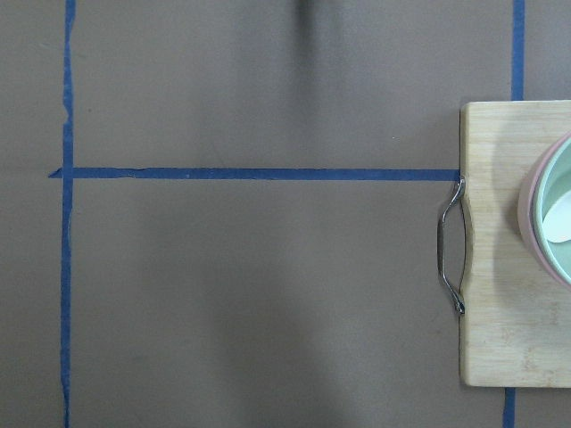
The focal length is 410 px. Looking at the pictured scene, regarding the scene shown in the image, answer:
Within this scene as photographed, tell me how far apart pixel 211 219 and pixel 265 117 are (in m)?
0.104

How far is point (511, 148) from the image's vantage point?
0.340 metres

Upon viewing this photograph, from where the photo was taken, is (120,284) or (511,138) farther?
(120,284)

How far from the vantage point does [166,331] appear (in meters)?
0.379

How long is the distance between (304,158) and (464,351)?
0.216 meters

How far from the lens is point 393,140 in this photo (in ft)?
1.191

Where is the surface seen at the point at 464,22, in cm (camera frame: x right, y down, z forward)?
(15.5, -16.5, 35.8)

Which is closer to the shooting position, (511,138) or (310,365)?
(511,138)

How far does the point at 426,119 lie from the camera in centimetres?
36.1

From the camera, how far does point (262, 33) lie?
0.370 m

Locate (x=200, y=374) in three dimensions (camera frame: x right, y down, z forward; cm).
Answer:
(-7.9, 14.9, 37.8)

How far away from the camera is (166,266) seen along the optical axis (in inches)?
14.89

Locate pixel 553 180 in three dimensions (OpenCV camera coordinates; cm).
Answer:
(20.1, -2.4, 31.1)

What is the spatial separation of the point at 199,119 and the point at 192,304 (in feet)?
0.555

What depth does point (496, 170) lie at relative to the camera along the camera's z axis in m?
0.342

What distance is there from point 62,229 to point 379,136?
30.3 cm

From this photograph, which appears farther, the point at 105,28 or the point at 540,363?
the point at 105,28

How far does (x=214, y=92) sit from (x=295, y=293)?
0.196 meters

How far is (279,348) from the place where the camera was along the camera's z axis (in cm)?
37.2

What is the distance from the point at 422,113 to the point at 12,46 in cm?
38.3

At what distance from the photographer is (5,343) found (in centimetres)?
38.9
